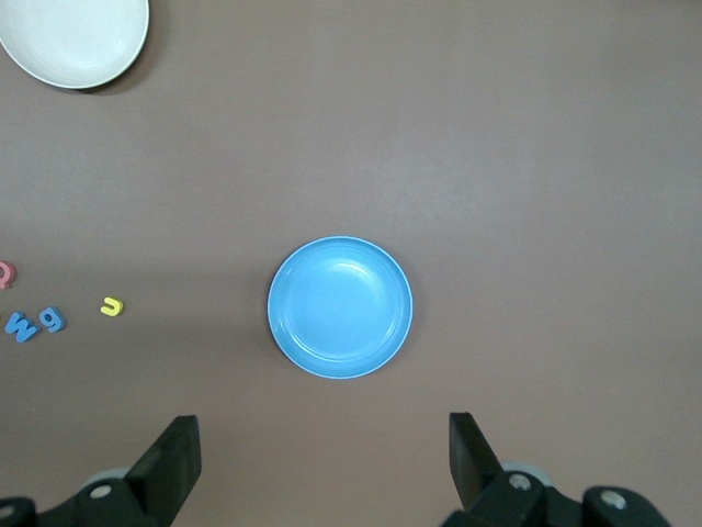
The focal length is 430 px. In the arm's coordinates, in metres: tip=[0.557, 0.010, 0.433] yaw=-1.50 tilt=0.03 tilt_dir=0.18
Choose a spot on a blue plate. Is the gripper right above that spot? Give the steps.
Blue plate: at (340, 299)
Where the gripper would land: (343, 281)
Error right in the picture ≈ -0.006 m
Error up in the picture ≈ -0.024 m
Picture right, in the arm's axes = (cos(yaw), sin(yaw)) = (cos(-1.50), sin(-1.50)) = (0.071, -0.997)
Picture up, in the arm's axes = (-sin(yaw), cos(yaw)) = (0.997, 0.071)
Move = error right · picture right + error up · picture up = -0.006 · (0.071, -0.997) + (-0.024) · (0.997, 0.071) = (-0.024, 0.004) m
Goal = tip + move = (0.557, 0.010) + (-0.024, 0.004) = (0.533, 0.014) m
Distance to move = √((-0.024)² + 0.004²) = 0.024 m
Lined up (within 0.02 m)? 0.024 ≥ 0.02, so no
